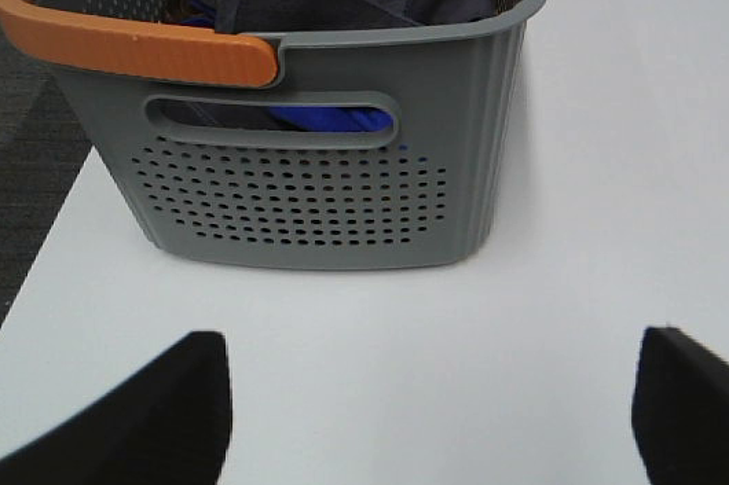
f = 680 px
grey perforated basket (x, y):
column 326, row 175
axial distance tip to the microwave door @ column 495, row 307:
No microwave door visible
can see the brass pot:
False
